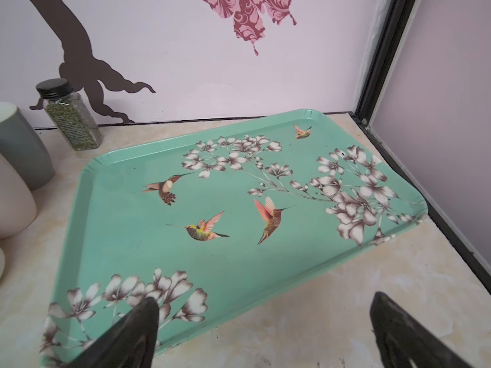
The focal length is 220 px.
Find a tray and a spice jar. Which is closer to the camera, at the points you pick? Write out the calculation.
Tray: pixel (209, 270), depth ≈ 24.3 cm
Spice jar: pixel (65, 108), depth ≈ 34.4 cm
Depths: 24.3 < 34.4
Answer: tray
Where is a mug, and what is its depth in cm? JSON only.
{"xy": [29, 159], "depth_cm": 30.2}
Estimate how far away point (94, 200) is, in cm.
31.2
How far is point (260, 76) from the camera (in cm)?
48.1
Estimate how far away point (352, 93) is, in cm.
52.9
